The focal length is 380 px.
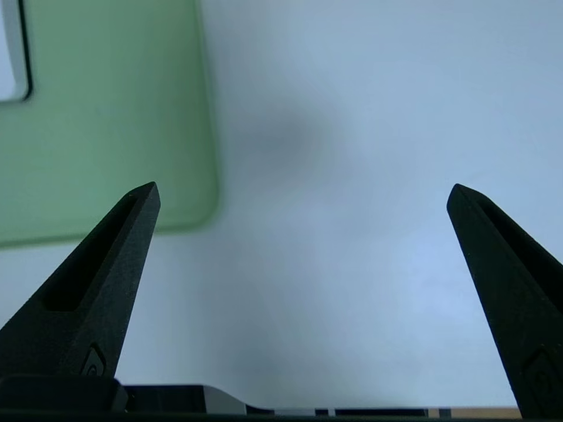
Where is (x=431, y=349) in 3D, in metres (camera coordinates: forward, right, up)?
(0.314, 0.123, -0.114)

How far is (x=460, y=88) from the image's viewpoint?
0.294m

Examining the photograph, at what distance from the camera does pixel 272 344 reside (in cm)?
33.2

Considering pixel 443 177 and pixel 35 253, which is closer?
pixel 443 177

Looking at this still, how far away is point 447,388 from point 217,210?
24.3 centimetres

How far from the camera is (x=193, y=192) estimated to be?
32.7cm

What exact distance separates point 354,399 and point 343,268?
11.6 cm

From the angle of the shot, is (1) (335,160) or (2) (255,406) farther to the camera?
(2) (255,406)

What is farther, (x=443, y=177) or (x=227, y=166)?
(x=227, y=166)

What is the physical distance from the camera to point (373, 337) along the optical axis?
1.049 ft

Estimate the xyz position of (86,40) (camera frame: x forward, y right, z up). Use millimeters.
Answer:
(327, -171, 149)

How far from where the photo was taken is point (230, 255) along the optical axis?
33.0cm

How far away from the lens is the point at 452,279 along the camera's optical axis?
0.307 m

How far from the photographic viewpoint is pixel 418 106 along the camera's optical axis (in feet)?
0.980

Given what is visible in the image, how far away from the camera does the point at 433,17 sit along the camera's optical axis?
11.48 inches

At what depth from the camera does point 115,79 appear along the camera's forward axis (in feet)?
1.071

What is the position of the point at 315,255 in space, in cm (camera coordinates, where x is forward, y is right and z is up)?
(32.0, 2.8, -3.7)

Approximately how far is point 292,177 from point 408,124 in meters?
0.100

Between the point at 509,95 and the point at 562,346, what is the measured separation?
0.274 m

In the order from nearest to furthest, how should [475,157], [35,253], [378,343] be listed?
[475,157] < [378,343] < [35,253]

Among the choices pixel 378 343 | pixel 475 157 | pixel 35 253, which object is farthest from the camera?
pixel 35 253

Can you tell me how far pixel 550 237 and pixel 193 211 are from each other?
285 millimetres

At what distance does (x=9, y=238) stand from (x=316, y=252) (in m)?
0.293
